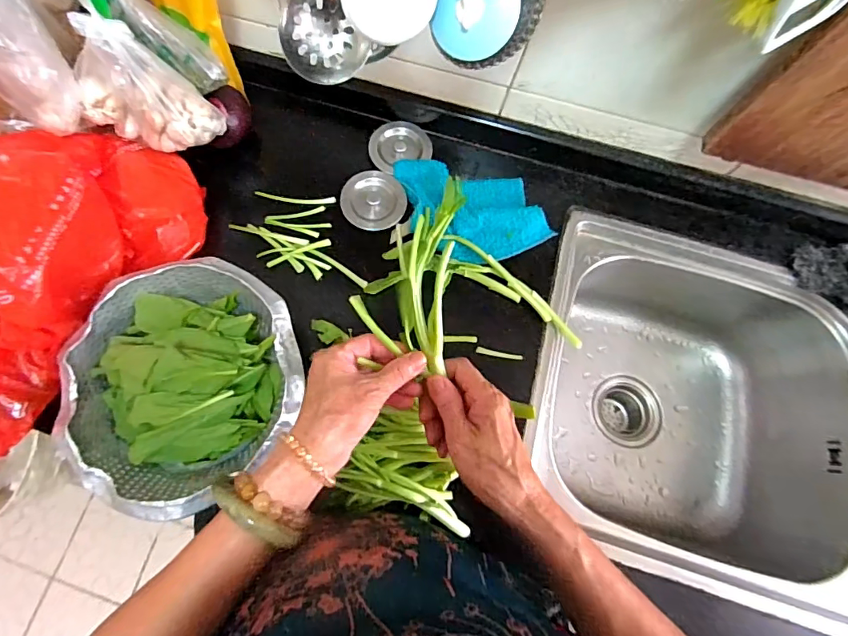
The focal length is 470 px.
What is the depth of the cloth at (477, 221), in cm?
63.6
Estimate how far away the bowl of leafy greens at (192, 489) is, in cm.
49.2
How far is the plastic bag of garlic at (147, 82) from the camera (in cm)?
49.5
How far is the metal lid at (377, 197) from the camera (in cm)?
62.6
